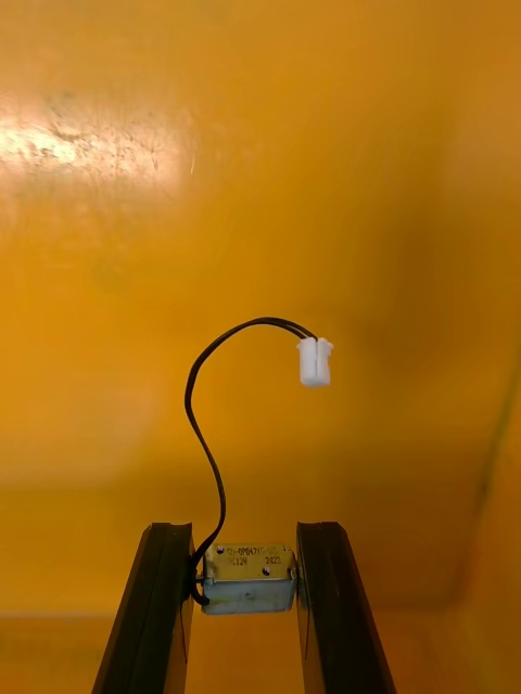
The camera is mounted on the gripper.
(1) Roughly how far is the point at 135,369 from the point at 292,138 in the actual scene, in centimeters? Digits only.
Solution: 7.2
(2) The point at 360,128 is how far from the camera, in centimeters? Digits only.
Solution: 10.1
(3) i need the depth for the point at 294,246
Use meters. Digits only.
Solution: 0.109
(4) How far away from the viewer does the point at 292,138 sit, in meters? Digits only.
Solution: 0.101
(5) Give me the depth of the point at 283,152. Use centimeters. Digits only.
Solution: 10.2
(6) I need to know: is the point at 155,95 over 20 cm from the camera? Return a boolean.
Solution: False
